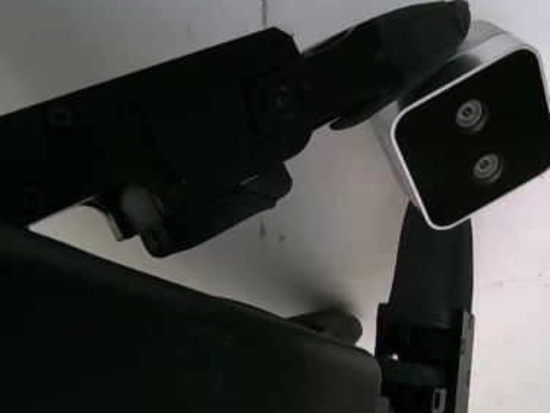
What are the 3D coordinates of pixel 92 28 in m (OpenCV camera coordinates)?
(-0.047, -0.047, 0.156)

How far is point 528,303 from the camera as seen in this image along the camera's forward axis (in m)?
0.26

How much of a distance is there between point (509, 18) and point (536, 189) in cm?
7.6

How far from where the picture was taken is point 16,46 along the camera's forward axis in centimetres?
15.8

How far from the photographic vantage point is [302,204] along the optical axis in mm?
205

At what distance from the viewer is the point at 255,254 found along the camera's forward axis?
0.22 meters

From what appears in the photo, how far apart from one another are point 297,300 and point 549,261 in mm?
113

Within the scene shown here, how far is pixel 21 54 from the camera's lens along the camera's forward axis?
0.524 feet

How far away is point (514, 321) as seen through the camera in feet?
0.89

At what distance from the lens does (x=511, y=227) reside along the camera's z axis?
0.738 ft

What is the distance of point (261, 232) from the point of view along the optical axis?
0.694ft

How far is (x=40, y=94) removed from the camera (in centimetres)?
16.7

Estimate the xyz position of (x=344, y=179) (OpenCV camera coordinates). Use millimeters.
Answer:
(24, -9, 198)

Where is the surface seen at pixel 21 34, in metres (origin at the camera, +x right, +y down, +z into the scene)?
(-0.065, -0.044, 0.156)
